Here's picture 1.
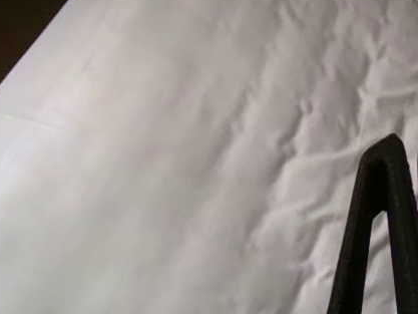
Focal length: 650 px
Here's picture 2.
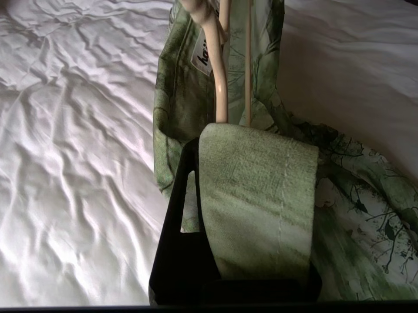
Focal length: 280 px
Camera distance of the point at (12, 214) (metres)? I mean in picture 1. 0.630 m, roughly.
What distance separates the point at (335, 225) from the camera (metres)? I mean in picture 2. Approximately 0.395 m.
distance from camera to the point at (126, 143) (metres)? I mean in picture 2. Around 0.474 m.
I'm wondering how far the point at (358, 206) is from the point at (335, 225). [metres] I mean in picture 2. Approximately 0.045 m.
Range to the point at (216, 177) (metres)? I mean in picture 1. 0.692 m from the camera.
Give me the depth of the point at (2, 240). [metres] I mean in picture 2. It's 0.400 m away.
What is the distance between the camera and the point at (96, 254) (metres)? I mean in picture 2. Around 0.391 m.
